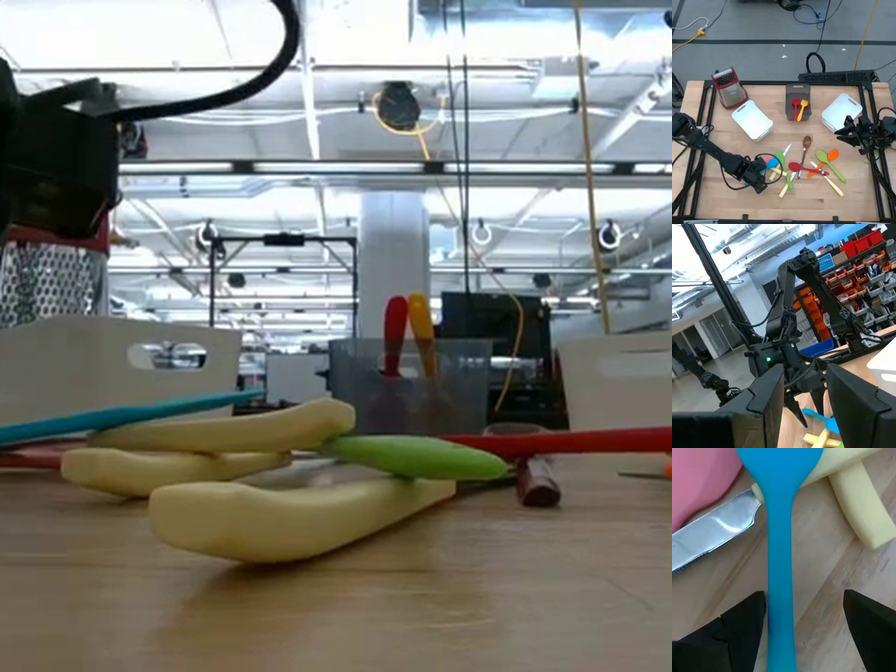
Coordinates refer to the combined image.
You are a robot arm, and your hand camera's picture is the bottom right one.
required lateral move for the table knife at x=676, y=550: Left
